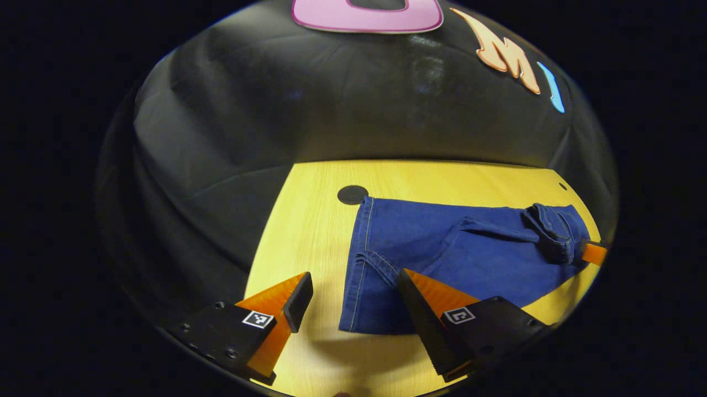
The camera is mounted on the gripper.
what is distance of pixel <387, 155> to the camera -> It's roughly 15.4 inches from the lens.
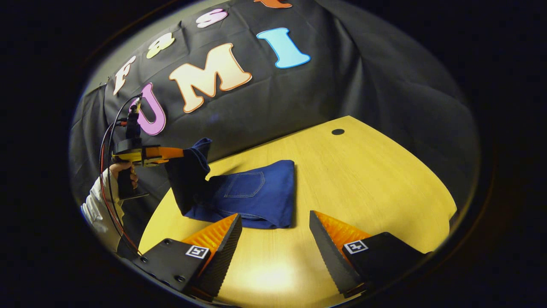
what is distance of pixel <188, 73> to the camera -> It's roughly 17.0 inches from the lens.
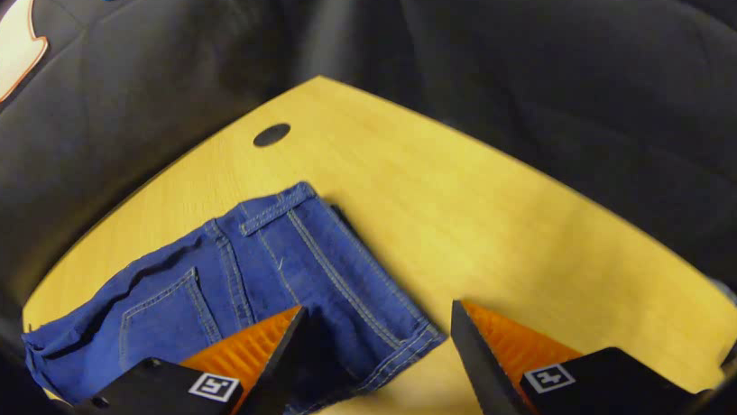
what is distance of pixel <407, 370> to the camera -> It's roughly 5.4 inches from the lens.
